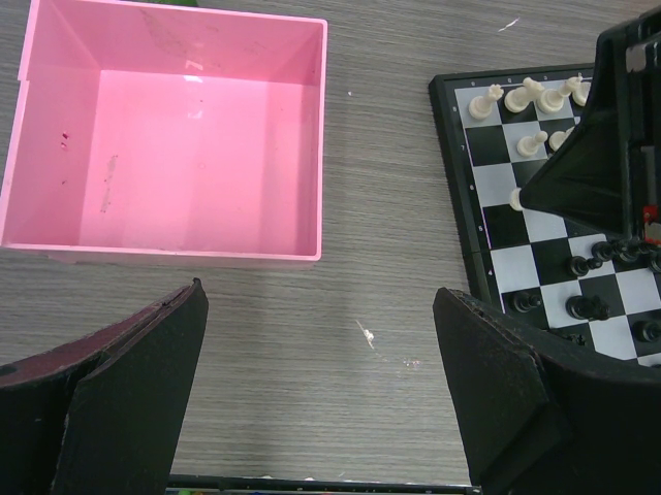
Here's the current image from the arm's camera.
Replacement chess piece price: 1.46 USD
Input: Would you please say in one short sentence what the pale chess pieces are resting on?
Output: The pale chess pieces are on the checkered board.
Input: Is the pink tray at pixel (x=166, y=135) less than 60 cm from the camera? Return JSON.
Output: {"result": true}
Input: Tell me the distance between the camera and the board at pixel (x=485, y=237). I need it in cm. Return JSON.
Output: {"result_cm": 29.5}
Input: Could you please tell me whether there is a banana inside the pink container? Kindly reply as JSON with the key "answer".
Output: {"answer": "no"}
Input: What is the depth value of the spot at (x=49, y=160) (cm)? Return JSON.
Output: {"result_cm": 23.9}
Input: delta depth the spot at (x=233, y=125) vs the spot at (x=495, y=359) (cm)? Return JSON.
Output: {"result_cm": 20.3}
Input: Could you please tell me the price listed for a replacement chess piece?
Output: 1.46 USD
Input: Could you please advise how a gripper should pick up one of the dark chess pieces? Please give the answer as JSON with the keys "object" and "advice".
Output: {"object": "dark chess piece", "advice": "Grip it gently around the body and lift straight up so that the neighbouring pieces are not knocked over."}
